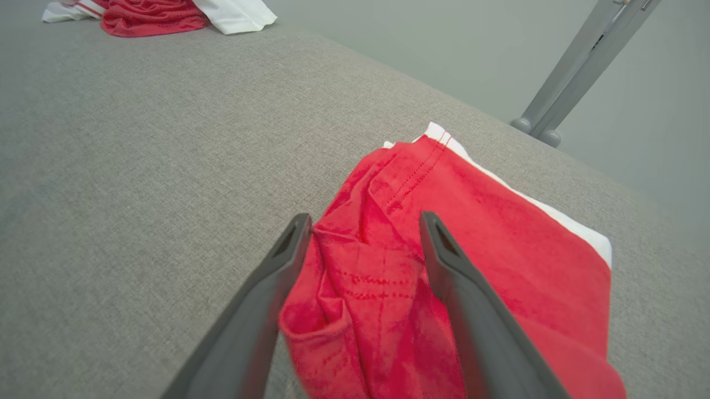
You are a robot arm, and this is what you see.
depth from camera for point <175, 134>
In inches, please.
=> 8.0
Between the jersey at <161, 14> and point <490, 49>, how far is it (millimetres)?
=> 512
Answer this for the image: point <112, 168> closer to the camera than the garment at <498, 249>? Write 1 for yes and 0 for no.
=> 0
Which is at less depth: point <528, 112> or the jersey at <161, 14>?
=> jersey at <161, 14>
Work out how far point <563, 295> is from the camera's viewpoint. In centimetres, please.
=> 13.1
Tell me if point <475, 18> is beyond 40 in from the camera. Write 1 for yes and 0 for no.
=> 0
